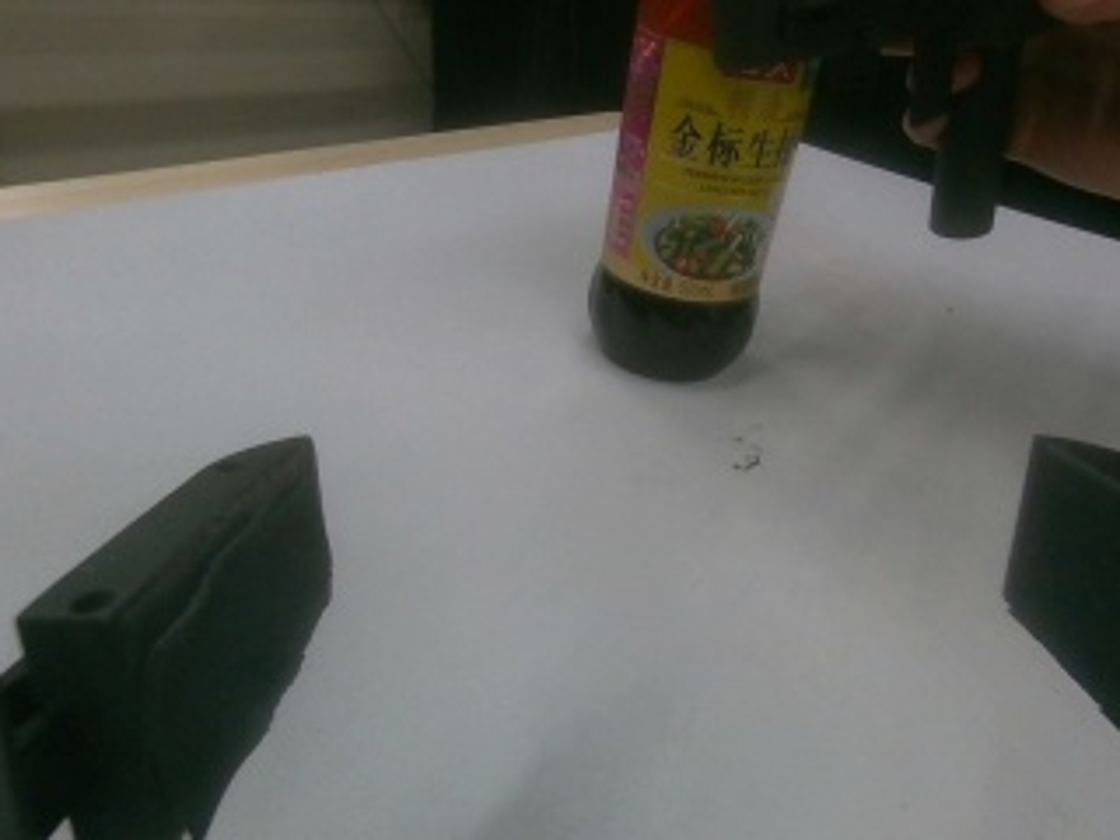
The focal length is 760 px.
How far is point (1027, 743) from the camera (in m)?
0.176
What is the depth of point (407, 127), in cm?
185.7
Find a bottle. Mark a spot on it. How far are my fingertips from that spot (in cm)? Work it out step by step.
Where the fingertips would meet: pixel (657, 463), depth ≈ 11.2 cm
Bottle: pixel (715, 124), depth ≈ 23.2 cm
Forward = object depth - fingertip depth = 23.2 - 11.2 = 12.0 cm
Right of the fingertips ≈ 3.0 cm
Down from the fingertips ≈ -9.7 cm
Total distance = √(forward² + right² + down²) = √(12.0² + 3.0² + (-9.7)²) = 15.7 cm
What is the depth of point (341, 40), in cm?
161.1
